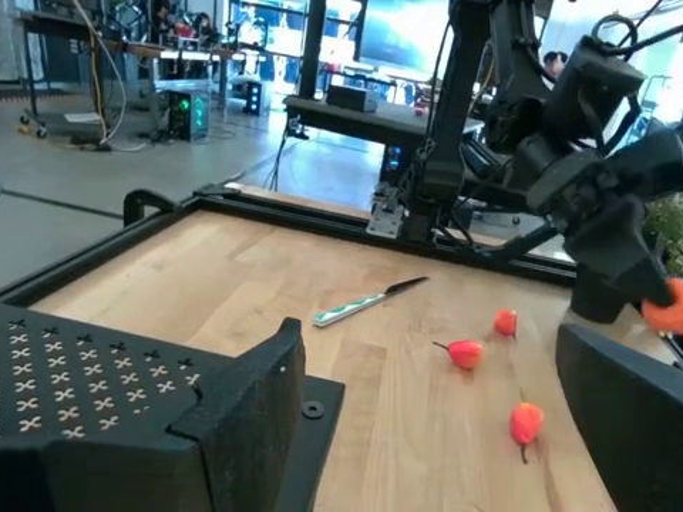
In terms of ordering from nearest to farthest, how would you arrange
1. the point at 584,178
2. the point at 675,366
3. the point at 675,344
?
the point at 584,178
the point at 675,366
the point at 675,344

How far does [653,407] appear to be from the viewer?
2.65 inches

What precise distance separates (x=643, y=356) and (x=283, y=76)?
6.420 meters

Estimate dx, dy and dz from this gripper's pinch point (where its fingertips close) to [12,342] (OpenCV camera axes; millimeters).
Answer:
(-161, 17, 102)

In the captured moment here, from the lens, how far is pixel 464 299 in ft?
2.034

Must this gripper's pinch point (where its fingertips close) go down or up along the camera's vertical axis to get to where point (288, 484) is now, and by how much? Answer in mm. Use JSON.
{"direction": "down", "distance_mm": 59}

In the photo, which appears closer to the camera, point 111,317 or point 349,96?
point 111,317

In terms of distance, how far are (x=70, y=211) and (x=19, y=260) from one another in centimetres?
70.1

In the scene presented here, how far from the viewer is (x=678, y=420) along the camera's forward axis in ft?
0.204

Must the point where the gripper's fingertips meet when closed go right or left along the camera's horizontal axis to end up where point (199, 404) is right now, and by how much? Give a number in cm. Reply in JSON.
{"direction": "left", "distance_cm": 4.2}

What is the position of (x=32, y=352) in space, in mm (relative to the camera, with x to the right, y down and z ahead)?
(-129, 40, 205)

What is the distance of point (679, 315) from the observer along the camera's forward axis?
29.0cm

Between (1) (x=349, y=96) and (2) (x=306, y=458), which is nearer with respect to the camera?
(2) (x=306, y=458)

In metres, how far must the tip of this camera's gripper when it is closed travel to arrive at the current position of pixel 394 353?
0.385

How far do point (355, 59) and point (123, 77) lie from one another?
4.417 m

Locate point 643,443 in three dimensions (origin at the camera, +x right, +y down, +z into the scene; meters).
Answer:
(0.049, 0.031, 0.070)

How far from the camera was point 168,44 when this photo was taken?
15.618 feet

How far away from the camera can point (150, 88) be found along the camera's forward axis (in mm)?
4764

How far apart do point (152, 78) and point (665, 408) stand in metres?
5.339

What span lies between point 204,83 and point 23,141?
1983 millimetres

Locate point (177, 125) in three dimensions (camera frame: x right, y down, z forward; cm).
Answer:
(-169.0, -135.1, 496.8)

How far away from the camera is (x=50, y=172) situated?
3.416 meters

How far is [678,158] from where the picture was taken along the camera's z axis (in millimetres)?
329

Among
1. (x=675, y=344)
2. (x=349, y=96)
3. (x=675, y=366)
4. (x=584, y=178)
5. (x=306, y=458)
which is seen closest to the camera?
(x=306, y=458)

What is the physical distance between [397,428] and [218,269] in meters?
0.323

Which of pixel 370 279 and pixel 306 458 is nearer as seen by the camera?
pixel 306 458

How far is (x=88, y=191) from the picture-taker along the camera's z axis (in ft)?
10.544
